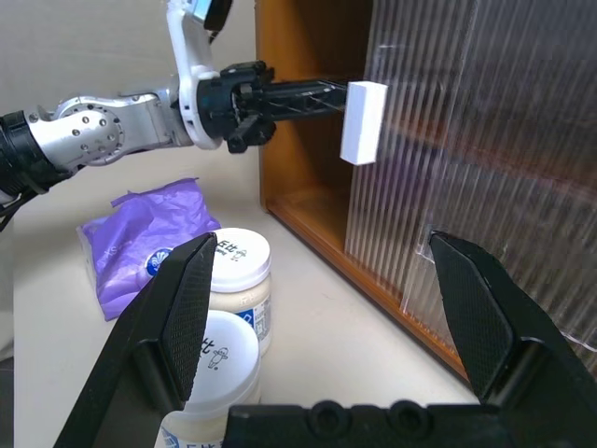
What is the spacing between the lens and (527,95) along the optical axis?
179 millimetres

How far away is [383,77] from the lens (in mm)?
245

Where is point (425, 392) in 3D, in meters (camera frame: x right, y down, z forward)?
(0.094, 0.121, 0.261)

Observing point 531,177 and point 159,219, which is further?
point 159,219

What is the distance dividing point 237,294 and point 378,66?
177mm

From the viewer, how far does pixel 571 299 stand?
0.190 meters

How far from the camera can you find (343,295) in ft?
1.118

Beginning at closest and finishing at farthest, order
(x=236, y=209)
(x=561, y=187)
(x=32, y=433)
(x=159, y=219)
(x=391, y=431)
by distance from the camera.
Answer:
(x=391, y=431) < (x=561, y=187) < (x=32, y=433) < (x=159, y=219) < (x=236, y=209)

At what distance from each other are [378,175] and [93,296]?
0.875ft

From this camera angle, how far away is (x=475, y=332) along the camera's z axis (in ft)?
0.264

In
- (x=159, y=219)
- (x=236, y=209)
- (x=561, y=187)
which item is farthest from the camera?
(x=236, y=209)

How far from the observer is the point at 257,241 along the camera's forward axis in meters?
0.252

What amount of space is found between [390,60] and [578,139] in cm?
11.8

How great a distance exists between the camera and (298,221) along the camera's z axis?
0.395m

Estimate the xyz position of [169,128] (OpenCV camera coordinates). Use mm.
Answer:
(-100, -76, 295)

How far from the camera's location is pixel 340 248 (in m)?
0.355

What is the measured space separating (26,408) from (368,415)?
27.5cm

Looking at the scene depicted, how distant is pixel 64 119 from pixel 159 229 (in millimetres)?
106

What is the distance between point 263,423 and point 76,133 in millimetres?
280

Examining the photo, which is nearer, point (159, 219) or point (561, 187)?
point (561, 187)

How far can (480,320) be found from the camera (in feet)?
0.257

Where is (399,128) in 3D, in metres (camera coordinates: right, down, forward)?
(0.071, -0.064, 0.246)

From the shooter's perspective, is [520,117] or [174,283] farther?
[520,117]
